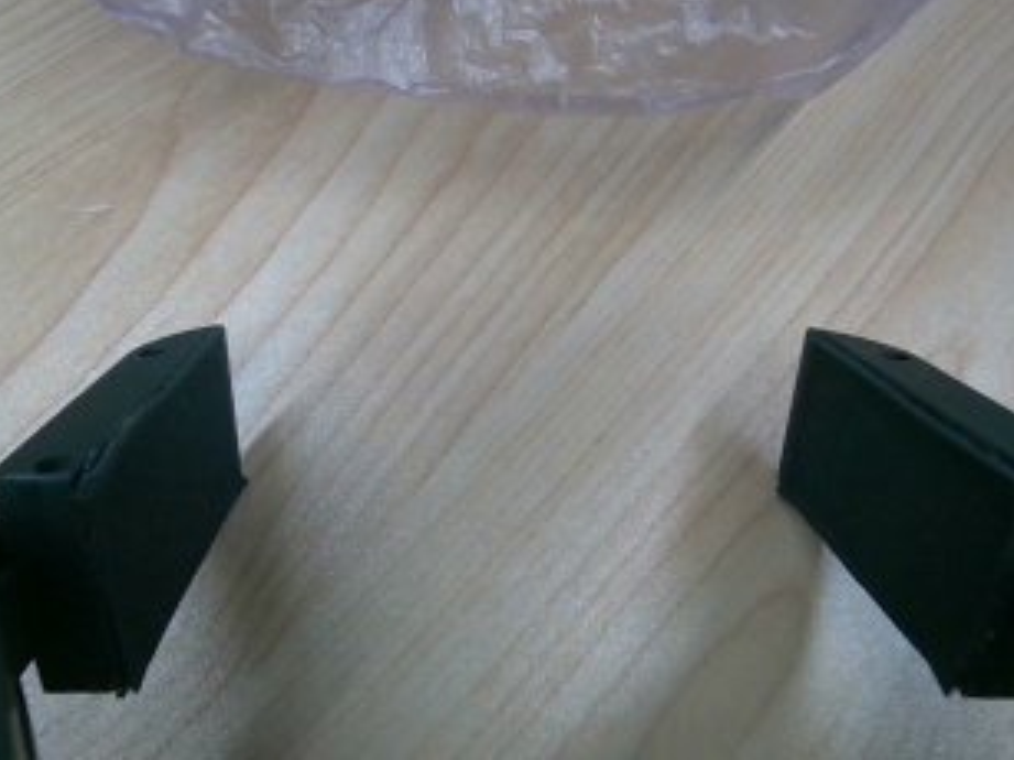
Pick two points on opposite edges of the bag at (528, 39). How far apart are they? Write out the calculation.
True size ≈ 14.2 cm
Endpoints: (173, 39), (880, 39)
Apparent size = 880 - 173 = 707 px
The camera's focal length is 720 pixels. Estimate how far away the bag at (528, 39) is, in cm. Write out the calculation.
Depth = focal length * true size / apparent size = 720 * 14.2 / 707 = 14.5 cm
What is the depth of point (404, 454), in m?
0.11
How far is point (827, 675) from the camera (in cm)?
9.4
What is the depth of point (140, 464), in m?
0.07
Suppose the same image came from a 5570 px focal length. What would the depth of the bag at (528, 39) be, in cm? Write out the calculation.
Depth = focal length * true size / apparent size = 5570 * 14.2 / 707 = 111.9 cm
